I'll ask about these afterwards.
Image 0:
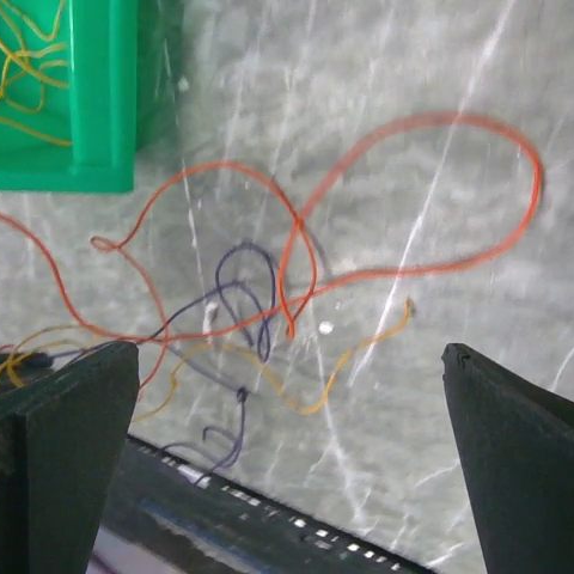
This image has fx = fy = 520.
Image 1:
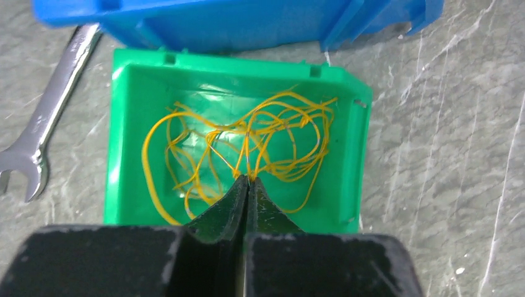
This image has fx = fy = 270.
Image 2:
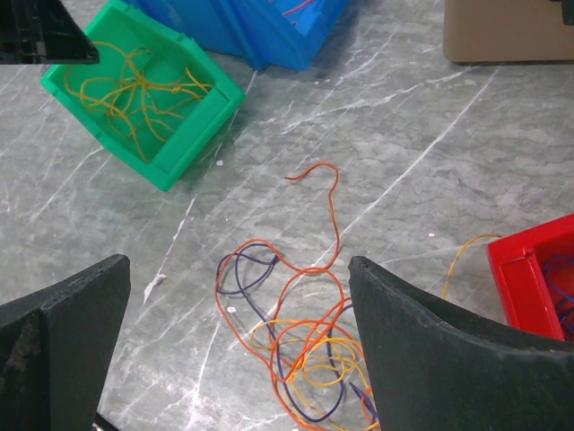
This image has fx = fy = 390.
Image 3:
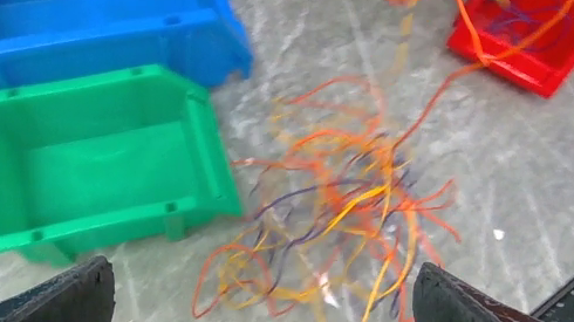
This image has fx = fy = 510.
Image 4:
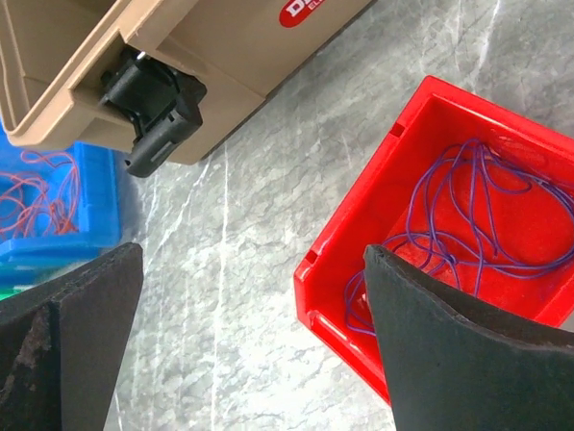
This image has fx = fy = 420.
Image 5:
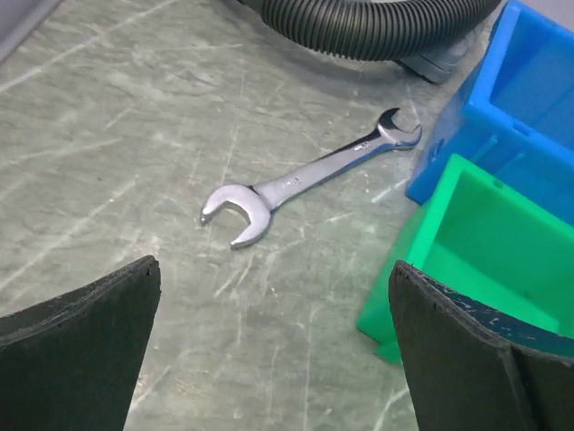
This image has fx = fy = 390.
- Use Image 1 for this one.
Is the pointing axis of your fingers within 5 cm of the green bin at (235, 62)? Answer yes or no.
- yes
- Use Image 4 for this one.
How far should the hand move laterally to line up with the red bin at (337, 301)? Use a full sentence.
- Lining my fingers up with the red bin at (337, 301) takes a sideways move of 5.6 cm to the right.
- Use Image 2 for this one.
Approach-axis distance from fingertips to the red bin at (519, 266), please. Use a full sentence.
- The along-axis distance from the fingertips to the red bin at (519, 266) works out to 4.5 cm.
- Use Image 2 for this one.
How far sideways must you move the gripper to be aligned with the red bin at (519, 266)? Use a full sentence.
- The lateral move that lines the hand up with the red bin at (519, 266) is 16.8 cm to the right.
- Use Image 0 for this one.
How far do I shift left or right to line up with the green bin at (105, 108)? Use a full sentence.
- I need to move sideways to line up with the green bin at (105, 108), and the move is 9.1 cm to the left.
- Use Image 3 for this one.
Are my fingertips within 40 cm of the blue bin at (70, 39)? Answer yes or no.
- yes
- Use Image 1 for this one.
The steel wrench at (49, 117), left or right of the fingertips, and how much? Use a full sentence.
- The TCP must translate sideways to align with the steel wrench at (49, 117), by 18.3 cm to the left.
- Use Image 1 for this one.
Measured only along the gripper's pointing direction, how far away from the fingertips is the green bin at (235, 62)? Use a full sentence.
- Measured along the approach axis, the fingertips are short of the green bin at (235, 62) by 6.3 cm.
